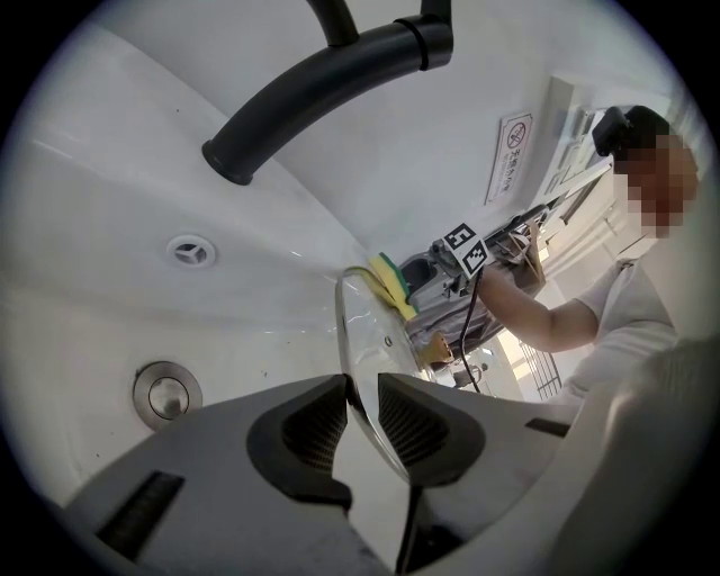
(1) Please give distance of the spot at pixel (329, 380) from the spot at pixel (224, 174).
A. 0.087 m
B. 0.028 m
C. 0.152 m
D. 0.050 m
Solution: C. 0.152 m
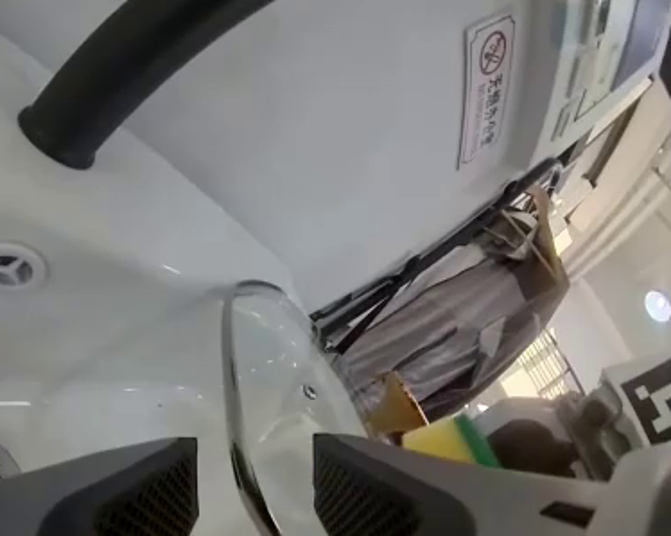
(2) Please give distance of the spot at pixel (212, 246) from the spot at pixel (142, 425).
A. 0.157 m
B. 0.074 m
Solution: A. 0.157 m
